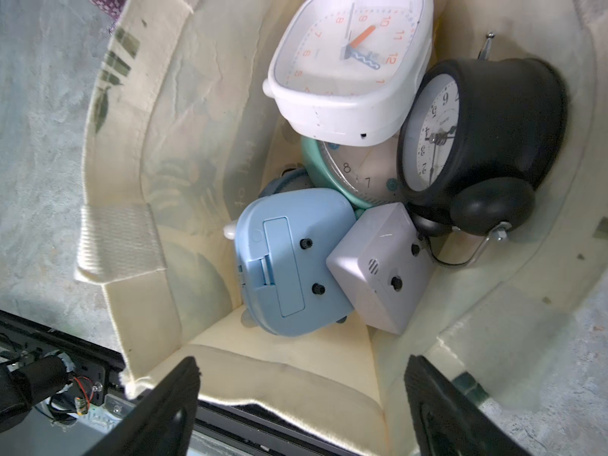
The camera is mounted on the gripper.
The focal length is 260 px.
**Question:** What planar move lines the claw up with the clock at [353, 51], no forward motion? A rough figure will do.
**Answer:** 1 in to the right, 4 in up

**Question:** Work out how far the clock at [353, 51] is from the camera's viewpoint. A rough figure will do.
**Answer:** Approximately 6 in

